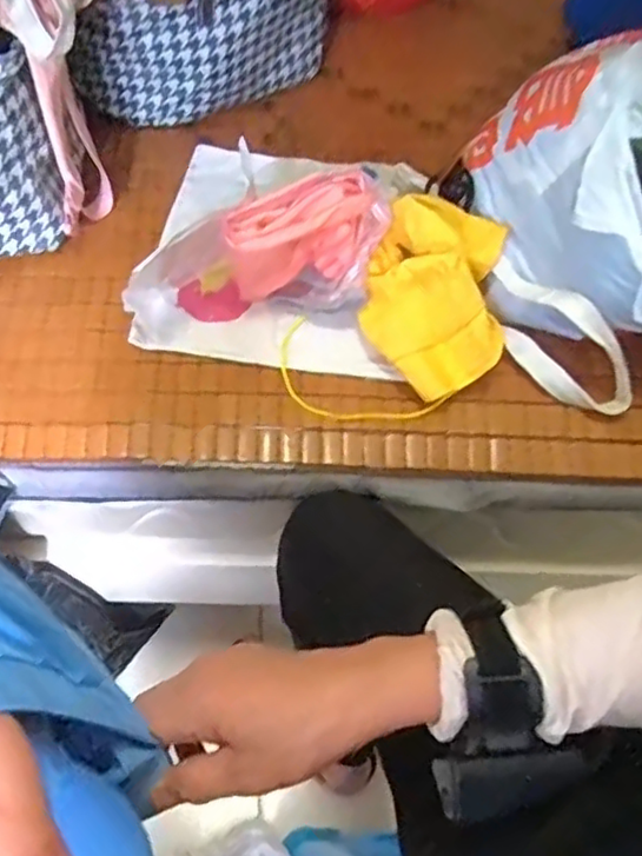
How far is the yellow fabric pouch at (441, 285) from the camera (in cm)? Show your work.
Opposite edges: (429, 194), (429, 402)
Actual span ≈ 19.4 cm
Span in pixels = 402 - 194 = 208 px
Focal length ≈ 750 px
Distance from the camera = focal length × actual span / span in pixels = 750 × 19.4 / 208 = 70.0 cm
